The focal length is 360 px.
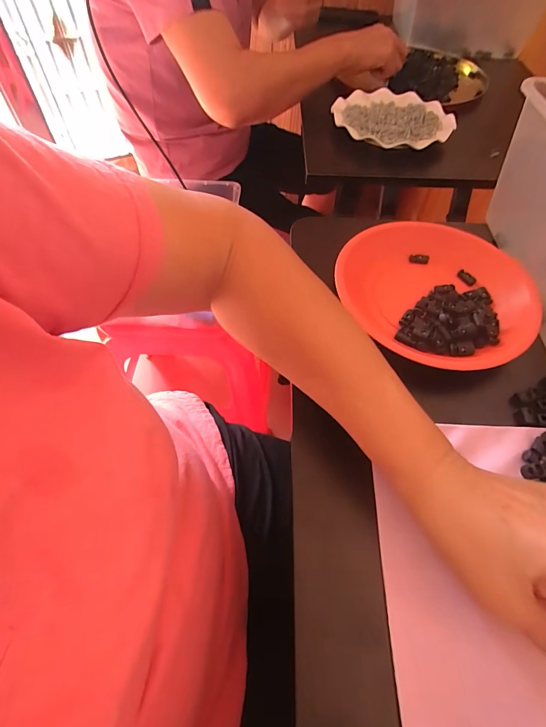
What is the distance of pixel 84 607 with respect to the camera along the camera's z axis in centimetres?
16.8

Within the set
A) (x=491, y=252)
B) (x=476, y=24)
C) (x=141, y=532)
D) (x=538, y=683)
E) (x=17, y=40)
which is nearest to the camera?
(x=141, y=532)

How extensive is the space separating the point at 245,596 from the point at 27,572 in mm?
255

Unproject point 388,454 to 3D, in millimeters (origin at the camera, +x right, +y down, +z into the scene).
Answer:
(74, 58, 235)

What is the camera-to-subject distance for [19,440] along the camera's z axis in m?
0.159

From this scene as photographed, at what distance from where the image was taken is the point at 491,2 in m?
0.729

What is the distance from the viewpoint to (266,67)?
1.697 ft

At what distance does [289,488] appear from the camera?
393 millimetres

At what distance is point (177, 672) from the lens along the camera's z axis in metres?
0.239

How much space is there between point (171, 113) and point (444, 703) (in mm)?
885

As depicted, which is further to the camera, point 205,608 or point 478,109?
point 478,109

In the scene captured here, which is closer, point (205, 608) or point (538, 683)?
point (538, 683)

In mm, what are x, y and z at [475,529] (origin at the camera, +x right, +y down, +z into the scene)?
(111, 91, 203)

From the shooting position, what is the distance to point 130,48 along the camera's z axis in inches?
24.16

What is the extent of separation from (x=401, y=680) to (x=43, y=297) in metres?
0.281

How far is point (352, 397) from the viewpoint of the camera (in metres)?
0.241

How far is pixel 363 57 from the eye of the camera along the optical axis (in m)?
0.589

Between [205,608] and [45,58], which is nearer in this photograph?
[205,608]

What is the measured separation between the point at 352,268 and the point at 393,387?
0.192 m

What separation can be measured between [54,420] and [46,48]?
5.596 feet

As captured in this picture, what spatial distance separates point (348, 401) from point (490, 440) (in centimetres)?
14.0

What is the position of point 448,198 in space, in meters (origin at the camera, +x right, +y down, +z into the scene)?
(0.266, -0.251, 0.538)

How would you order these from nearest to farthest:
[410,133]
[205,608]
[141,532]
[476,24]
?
[141,532]
[205,608]
[410,133]
[476,24]
